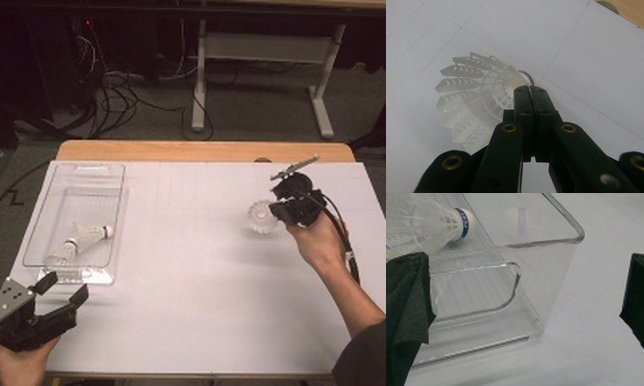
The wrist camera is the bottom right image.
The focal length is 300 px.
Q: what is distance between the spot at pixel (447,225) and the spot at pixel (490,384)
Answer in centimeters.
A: approx 12.1 cm
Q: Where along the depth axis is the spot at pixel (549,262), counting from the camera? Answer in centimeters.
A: About 15.1 cm from the camera.
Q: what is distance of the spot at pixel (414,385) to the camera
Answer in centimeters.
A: Looks like 15.8 cm.
